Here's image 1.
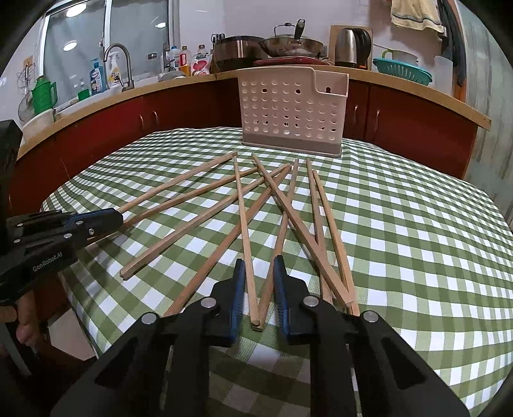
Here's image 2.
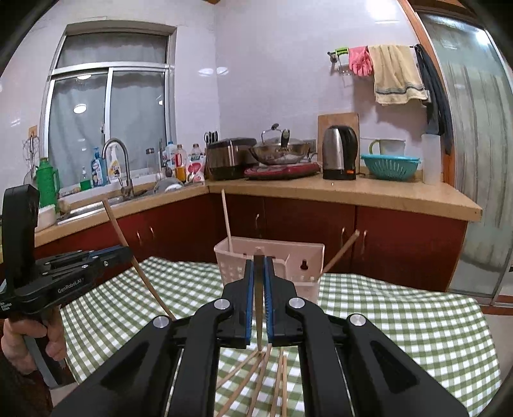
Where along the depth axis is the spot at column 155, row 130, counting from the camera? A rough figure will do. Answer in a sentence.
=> Seen from the camera, the spot at column 155, row 130 lies at a depth of 1.37 m.
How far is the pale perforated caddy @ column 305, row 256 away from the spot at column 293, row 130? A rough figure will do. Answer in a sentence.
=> From the pale perforated caddy @ column 305, row 256 to the spot at column 293, row 130 it is 1.09 m.
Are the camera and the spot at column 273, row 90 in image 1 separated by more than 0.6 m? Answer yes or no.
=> no
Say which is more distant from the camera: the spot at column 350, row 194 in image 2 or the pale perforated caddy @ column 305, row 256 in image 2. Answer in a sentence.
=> Of the pair the spot at column 350, row 194 in image 2 and the pale perforated caddy @ column 305, row 256 in image 2, the one farther out is the spot at column 350, row 194 in image 2.
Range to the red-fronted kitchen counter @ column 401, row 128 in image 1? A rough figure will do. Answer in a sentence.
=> The camera is separated from the red-fronted kitchen counter @ column 401, row 128 in image 1 by 0.43 m.
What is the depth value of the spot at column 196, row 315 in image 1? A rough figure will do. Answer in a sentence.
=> Looking through the camera, the spot at column 196, row 315 in image 1 is about 0.07 m away.
